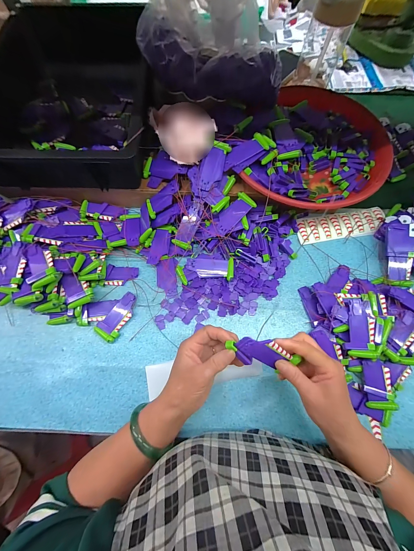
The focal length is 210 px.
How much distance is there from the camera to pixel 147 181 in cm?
42.0

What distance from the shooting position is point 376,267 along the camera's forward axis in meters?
0.42

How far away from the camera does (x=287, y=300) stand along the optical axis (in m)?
0.41

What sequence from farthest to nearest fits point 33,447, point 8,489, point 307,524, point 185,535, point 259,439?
point 33,447, point 8,489, point 259,439, point 307,524, point 185,535

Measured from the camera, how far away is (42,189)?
0.42 m

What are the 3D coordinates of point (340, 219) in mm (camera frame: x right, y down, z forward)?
(285, -121, 457)

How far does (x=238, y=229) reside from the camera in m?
0.41

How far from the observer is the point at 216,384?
0.36 m

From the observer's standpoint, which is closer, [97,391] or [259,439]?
[259,439]

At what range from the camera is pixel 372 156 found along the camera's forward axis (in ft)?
1.39

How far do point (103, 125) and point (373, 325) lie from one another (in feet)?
2.10

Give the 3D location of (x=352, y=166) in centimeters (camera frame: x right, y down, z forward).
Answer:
(28.4, -21.4, 41.7)

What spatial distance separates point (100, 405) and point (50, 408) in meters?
0.08

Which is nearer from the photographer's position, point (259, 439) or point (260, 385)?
point (259, 439)

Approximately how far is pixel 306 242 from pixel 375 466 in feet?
1.15

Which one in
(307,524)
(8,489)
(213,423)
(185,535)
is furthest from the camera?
(8,489)

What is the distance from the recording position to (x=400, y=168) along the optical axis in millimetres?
510

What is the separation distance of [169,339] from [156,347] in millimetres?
26

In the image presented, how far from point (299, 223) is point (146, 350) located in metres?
0.40

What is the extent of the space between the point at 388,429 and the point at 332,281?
24.5 cm

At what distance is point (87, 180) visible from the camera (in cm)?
38.2

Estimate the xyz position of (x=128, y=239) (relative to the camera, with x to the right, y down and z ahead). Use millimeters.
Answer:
(-151, -69, 413)

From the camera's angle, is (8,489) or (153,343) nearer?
(153,343)
